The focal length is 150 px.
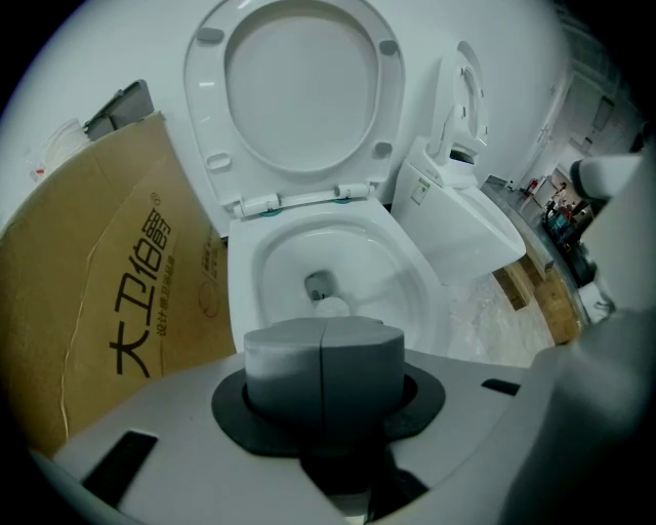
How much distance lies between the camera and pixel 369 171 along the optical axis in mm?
300

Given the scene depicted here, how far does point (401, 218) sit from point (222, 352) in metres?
0.91

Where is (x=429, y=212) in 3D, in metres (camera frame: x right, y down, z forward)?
(0.419, -0.208, 0.541)

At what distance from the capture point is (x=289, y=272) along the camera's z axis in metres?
0.38

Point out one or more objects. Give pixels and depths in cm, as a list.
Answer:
- bowl [401, 276]: 30.2 cm

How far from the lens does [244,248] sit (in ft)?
0.86

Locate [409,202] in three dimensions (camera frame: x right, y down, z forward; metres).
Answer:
(0.371, -0.276, 0.616)

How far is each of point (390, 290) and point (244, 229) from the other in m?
0.34

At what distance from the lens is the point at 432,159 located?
1.501 feet

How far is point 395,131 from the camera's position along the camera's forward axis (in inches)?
9.28

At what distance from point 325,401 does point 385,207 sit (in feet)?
3.35

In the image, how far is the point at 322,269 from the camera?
1.473ft

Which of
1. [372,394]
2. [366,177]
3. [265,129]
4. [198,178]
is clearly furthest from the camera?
[198,178]

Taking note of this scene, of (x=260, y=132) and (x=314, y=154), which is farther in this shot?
(x=314, y=154)

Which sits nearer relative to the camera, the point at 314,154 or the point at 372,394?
the point at 372,394

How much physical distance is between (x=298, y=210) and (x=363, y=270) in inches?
8.56

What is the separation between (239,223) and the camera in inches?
11.51

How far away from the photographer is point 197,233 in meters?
0.43
